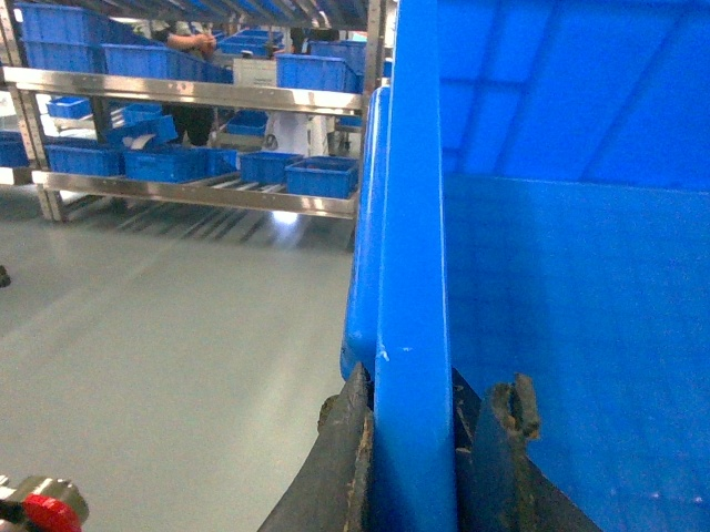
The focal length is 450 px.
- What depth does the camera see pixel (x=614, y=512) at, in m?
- 0.217 m
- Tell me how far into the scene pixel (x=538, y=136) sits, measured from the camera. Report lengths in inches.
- 11.5 in
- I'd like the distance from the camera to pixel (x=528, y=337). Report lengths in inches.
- 10.3 in
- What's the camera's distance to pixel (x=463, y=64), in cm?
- 25.1 cm
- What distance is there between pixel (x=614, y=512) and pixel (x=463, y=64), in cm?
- 24.5 cm
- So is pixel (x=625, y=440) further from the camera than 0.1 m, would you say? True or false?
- true
